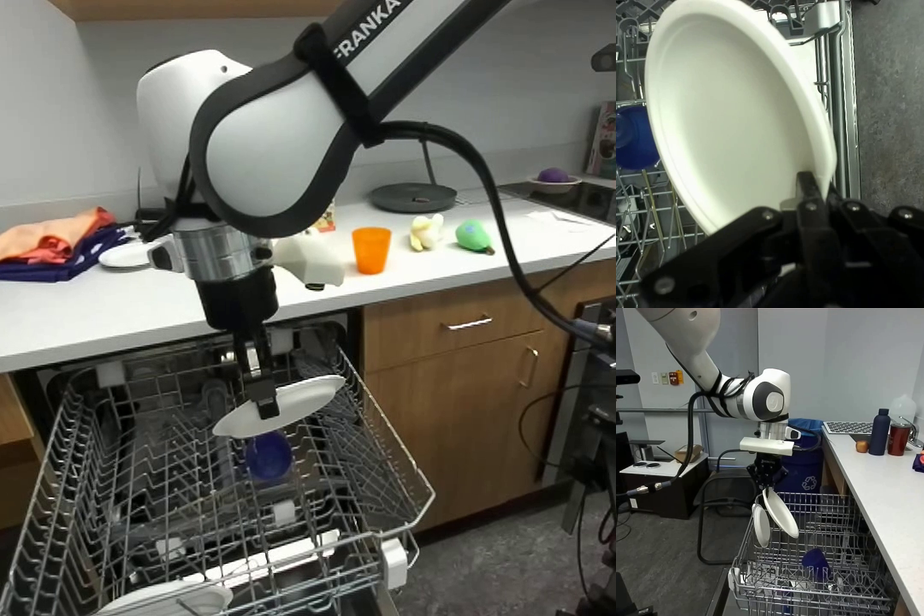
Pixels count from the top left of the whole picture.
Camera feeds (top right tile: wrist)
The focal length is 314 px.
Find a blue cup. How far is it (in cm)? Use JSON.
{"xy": [629, 136], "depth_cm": 36.6}
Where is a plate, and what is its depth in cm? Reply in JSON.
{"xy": [734, 106], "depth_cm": 20.2}
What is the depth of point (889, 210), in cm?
117.1
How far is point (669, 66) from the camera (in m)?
0.215
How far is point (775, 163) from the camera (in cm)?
19.6
